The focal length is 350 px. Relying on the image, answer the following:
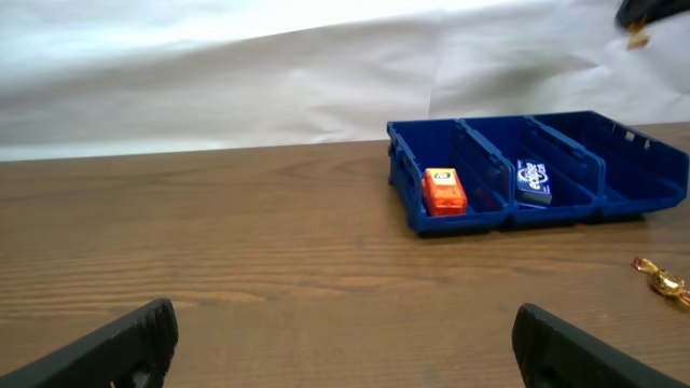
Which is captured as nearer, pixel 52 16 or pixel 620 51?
pixel 52 16

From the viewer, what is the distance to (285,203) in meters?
0.464

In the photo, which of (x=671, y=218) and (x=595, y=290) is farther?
(x=671, y=218)

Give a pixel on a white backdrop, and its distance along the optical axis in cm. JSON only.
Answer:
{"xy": [270, 65], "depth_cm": 54.6}

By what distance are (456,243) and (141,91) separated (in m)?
0.528

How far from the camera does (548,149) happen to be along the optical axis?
0.432 m

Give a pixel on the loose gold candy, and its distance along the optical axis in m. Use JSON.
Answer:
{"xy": [663, 281], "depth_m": 0.310}

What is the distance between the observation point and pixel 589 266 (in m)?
0.344

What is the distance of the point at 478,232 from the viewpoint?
0.398m

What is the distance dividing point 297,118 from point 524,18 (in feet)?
1.270

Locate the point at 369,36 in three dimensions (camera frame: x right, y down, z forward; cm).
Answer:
(4.9, -24.2, 53.1)

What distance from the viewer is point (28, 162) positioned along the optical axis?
601mm

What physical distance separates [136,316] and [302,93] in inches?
20.64

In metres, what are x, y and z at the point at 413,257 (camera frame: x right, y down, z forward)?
(0.080, 0.065, 0.366)

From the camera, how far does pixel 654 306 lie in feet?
0.991

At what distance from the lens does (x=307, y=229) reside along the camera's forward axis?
0.415m

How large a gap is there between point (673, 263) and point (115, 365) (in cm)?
46.9

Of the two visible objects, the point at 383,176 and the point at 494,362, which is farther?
the point at 383,176

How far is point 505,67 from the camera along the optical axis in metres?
0.570

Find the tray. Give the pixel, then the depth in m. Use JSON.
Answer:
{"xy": [582, 197], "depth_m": 0.380}
